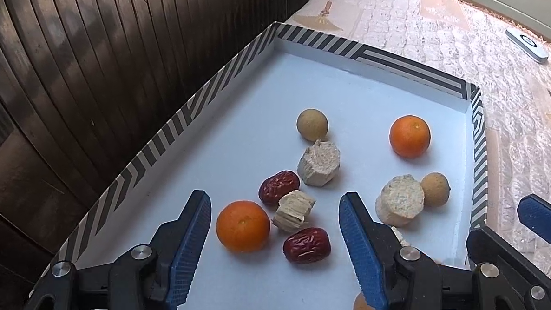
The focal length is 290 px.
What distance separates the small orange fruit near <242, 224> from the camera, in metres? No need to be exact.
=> About 0.15 metres from the camera.
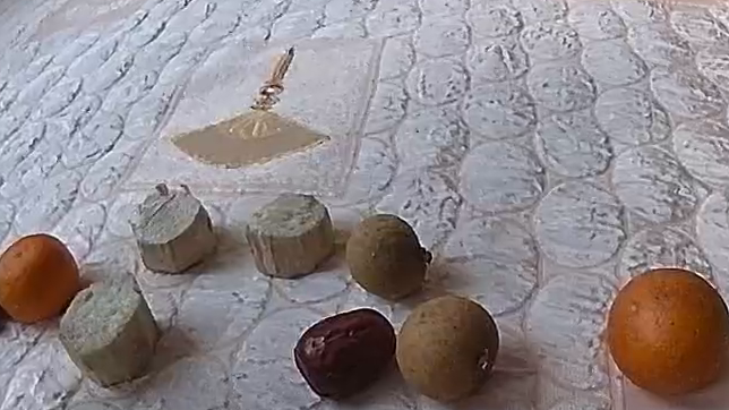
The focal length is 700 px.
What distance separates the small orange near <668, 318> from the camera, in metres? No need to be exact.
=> About 0.17 metres from the camera.
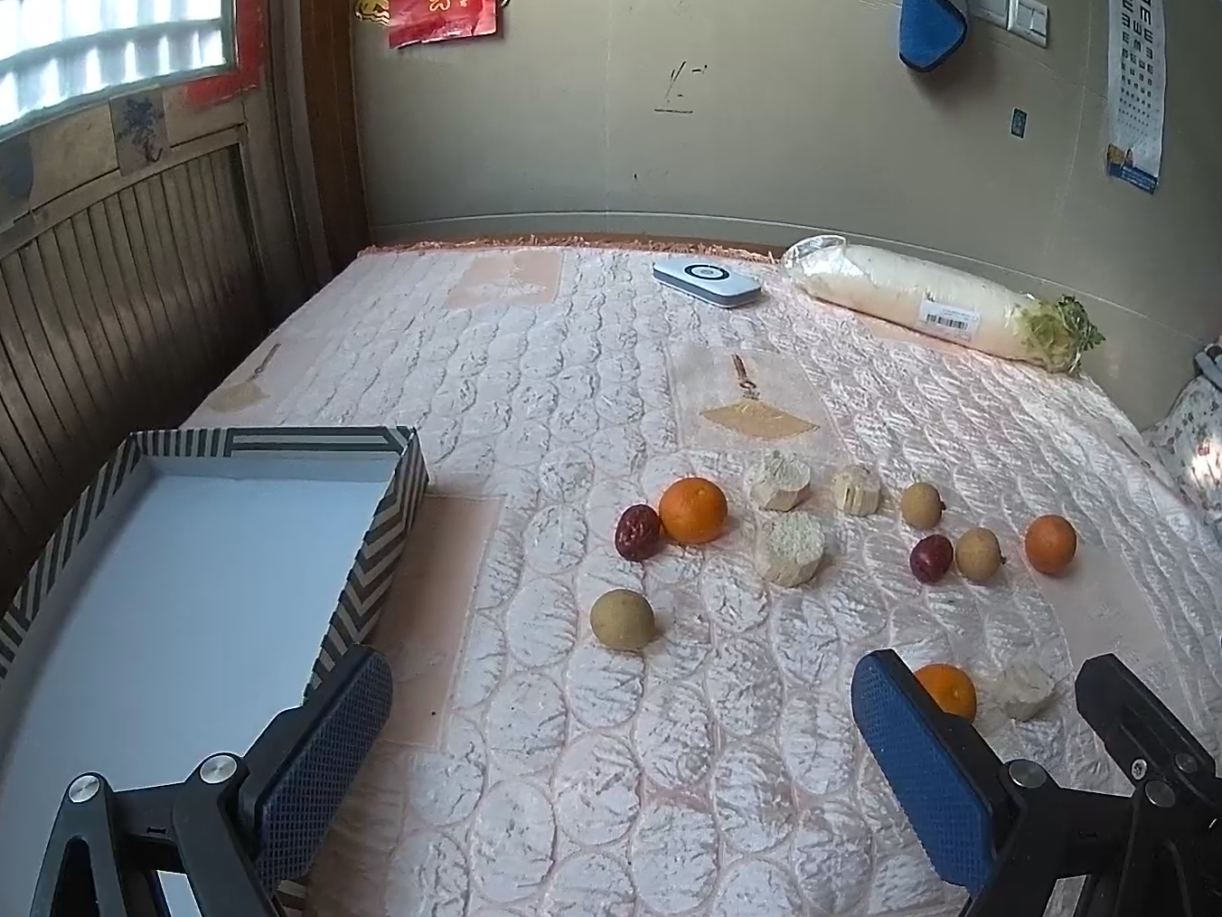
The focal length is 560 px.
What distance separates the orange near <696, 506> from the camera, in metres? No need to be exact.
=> About 0.25 metres from the camera.
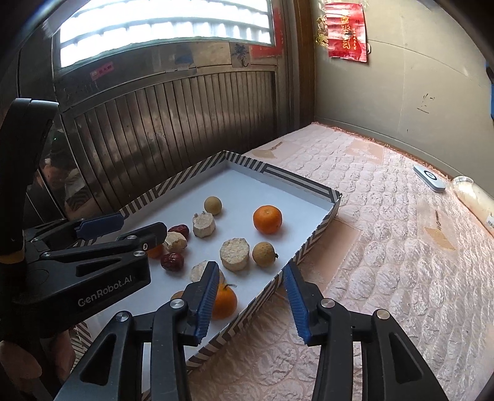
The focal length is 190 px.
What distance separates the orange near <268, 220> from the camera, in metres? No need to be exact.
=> About 0.21 metres from the camera.
